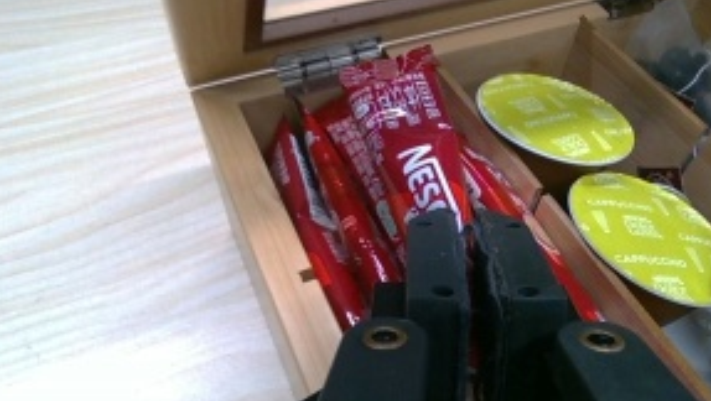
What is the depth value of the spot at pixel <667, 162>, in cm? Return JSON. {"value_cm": 18}
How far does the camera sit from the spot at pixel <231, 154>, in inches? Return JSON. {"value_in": 6}
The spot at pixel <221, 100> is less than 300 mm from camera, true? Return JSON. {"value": true}
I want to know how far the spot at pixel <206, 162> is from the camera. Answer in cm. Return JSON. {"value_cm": 26}
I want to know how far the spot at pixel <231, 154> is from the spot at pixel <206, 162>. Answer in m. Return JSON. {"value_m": 0.11}
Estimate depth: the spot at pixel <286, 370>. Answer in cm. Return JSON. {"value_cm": 19}
